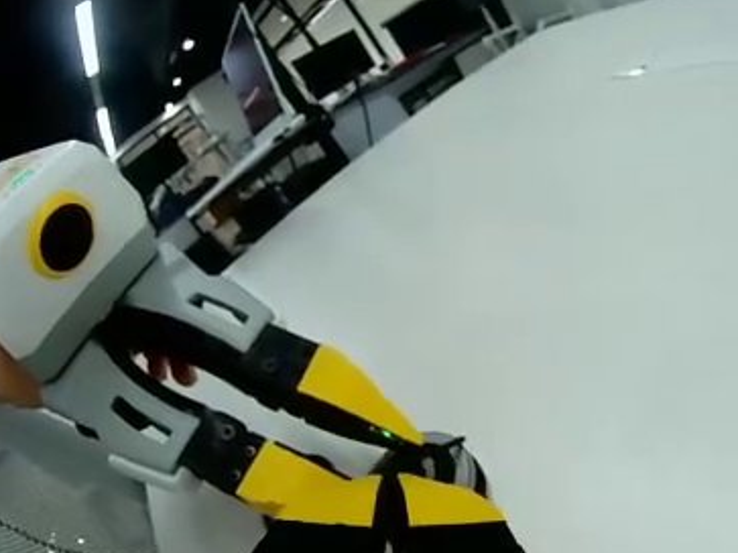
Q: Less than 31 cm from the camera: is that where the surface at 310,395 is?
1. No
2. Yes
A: 2
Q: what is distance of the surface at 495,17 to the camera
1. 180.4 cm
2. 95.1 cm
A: 1
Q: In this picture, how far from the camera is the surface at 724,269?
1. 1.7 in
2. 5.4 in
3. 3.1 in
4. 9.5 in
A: 2
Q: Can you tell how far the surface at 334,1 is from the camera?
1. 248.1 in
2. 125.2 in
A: 2
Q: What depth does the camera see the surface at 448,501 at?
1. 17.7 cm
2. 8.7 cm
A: 2
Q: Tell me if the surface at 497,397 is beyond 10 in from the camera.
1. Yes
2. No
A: 2
